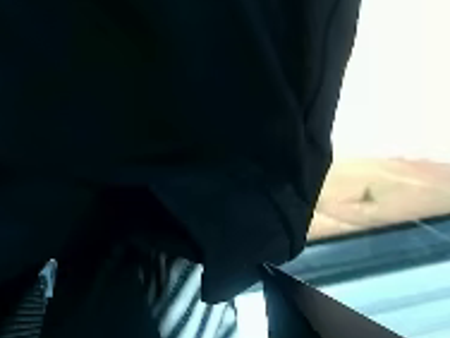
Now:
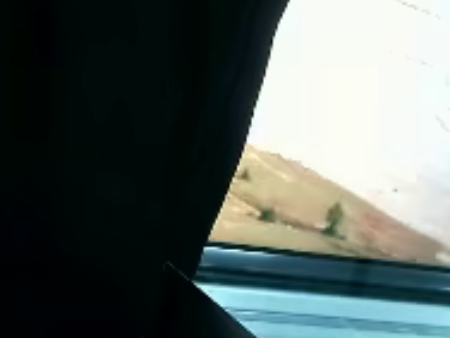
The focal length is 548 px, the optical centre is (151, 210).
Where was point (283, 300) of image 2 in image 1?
[408, 282]
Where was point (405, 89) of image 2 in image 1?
out of view
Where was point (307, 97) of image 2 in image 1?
[386, 37]
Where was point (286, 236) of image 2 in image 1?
[394, 209]
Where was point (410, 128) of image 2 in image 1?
out of view
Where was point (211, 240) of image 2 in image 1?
[308, 241]
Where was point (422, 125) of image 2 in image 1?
out of view
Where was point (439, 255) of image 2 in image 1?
out of view
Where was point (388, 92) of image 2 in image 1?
out of view
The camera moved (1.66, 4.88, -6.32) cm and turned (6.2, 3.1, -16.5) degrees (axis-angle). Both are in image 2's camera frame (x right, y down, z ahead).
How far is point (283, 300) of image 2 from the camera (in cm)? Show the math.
Match in image 1: (408, 282)
Lens distortion: small
Without the rotation = (408, 282) rotated by (-6.2, -3.1, 16.5) degrees = (340, 407)
Disparity in y = 407 - 300 = 107 px
Pixels from centre = 407 - 210 = 197 px
Depth = (focal length × move down - pixels from centre × move ahead) / disparity = (548 × 4.88 - 197 × (-6.32)) / 107 = (2674.24 - (-1245.04)) / 107 = 3919.28 / 107 = 36.6 cm
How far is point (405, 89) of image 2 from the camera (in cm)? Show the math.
Match in image 1: out of view, so can't triangulate
Estimated depth ≈ 34.1 cm
